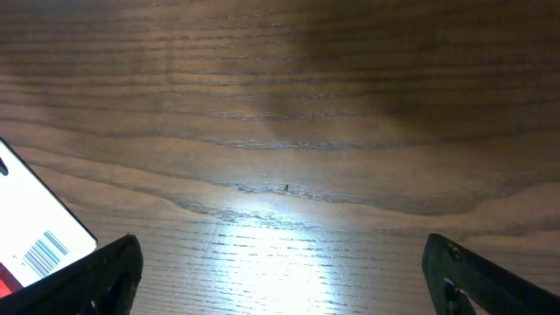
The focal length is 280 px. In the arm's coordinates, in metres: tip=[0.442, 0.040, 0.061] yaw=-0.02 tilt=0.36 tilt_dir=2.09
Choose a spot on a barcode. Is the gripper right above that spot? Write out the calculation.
Barcode: pixel (44, 256)
Spot straight below the gripper: (301, 203)
Gap right in the picture ≈ -0.185 m
Gap up in the picture ≈ -0.050 m
Picture right, in the arm's axes = (cos(yaw), sin(yaw)) = (cos(-0.02), sin(-0.02)) = (1.000, -0.020)
Picture up, in the arm's axes = (-sin(yaw), cos(yaw)) = (0.020, 1.000)
Move = gap right × picture right + gap up × picture up = -0.185 × (1.000, -0.020) + (-0.050) × (0.020, 1.000) = (-0.186, -0.046) m
Goal = tip + move = (0.442, 0.040) + (-0.186, -0.046) = (0.256, -0.006) m
Length of the move = √((-0.186)² + (-0.046)²) = 0.192 m
Lined up (within 0.02 m)? 0.192 ≥ 0.02, so no
